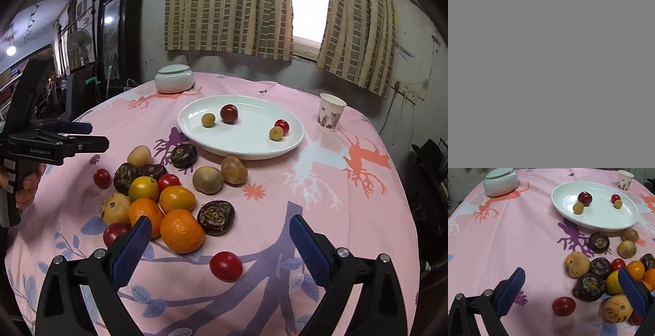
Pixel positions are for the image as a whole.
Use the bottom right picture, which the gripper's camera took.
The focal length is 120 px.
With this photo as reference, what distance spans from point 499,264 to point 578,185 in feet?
1.15

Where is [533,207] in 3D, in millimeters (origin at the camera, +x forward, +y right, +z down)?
(305, -50, -118)

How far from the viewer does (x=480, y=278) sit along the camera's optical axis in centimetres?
18.9

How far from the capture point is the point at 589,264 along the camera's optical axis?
195 mm

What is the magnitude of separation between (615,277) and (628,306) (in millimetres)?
50

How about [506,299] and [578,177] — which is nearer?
[506,299]

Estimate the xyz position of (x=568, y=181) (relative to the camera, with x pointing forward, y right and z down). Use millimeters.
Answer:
(407, 61, -277)

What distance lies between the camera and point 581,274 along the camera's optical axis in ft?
0.57

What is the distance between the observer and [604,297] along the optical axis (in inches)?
6.76

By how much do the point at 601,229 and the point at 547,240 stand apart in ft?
0.37

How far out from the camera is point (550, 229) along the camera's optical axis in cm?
25.6

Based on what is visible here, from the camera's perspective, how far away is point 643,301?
5.9 centimetres

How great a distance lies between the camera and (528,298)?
0.17m

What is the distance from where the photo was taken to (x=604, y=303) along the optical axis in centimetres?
16.5

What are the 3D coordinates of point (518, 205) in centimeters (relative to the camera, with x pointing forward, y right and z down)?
(31.8, -10.1, -13.2)

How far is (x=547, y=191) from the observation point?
361 mm

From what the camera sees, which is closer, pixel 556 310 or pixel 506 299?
pixel 506 299

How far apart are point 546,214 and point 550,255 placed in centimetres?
11.7

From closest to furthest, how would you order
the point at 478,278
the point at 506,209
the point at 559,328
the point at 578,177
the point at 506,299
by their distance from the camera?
the point at 506,299
the point at 559,328
the point at 478,278
the point at 506,209
the point at 578,177

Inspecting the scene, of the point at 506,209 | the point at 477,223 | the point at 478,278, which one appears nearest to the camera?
the point at 478,278

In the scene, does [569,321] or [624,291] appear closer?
[624,291]

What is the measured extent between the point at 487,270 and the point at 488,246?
0.06 meters

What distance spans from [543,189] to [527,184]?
0.263 ft
